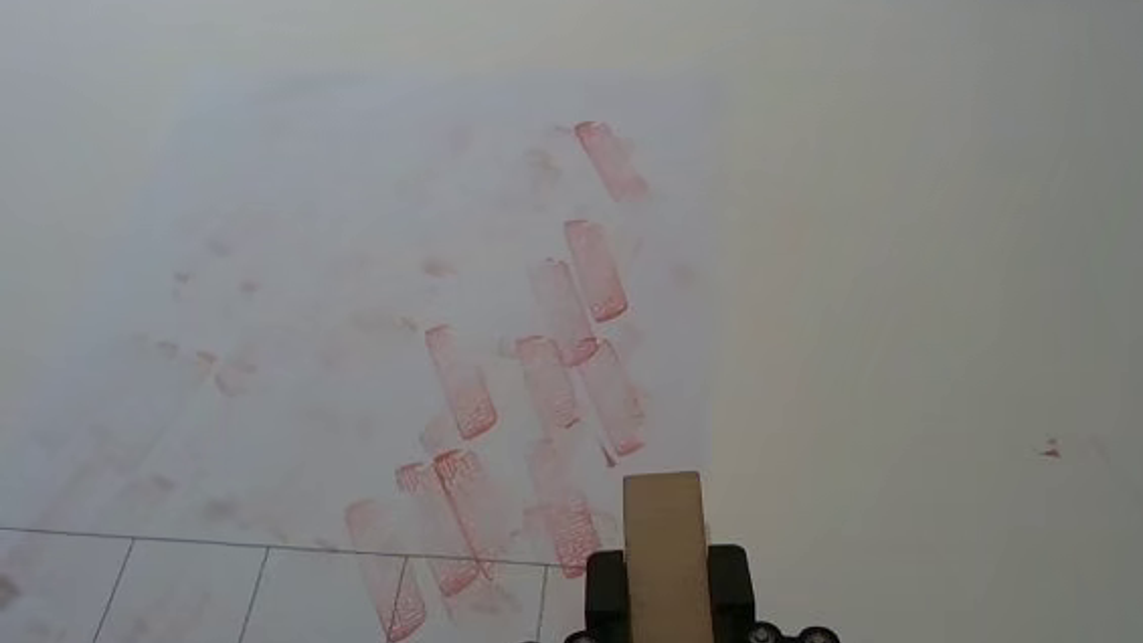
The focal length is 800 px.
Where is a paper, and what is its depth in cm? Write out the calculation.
Location: (397, 318)
Edge pixels: (81, 324), (708, 338)
Apparent size = √((708 - 81)² + (338 - 324)²) = 627 px
Physical size ≈ 20.1 cm
Depth = focal length · physical size / apparent size = 800 · 20.1 / 627 = 25.6 cm
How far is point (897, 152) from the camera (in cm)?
27.9
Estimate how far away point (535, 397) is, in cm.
24.1
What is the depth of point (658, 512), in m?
0.173
